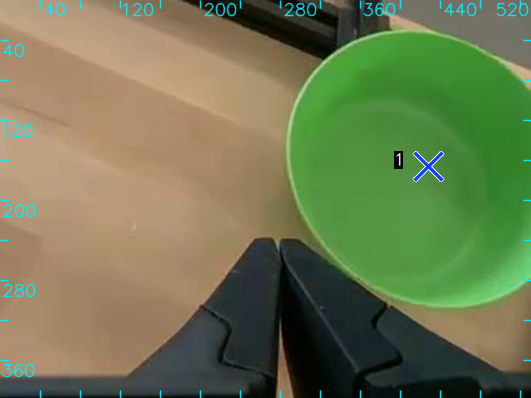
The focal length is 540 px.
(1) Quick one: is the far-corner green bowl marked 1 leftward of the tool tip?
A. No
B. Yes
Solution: A
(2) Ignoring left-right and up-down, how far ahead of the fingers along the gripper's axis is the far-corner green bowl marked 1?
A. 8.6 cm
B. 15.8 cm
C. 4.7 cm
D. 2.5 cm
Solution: B
